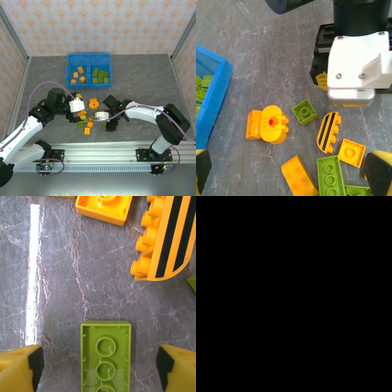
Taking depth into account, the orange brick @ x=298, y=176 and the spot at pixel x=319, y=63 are 16.5 cm apart.
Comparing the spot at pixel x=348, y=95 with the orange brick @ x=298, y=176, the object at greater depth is the orange brick @ x=298, y=176.
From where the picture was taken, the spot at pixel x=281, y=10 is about 12.8 cm away.
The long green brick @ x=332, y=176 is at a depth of 21.4 cm.
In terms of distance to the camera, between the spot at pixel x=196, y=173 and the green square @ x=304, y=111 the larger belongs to the green square @ x=304, y=111.
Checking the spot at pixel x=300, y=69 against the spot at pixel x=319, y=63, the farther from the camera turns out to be the spot at pixel x=300, y=69.
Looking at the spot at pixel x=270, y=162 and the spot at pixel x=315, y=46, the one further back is the spot at pixel x=270, y=162.
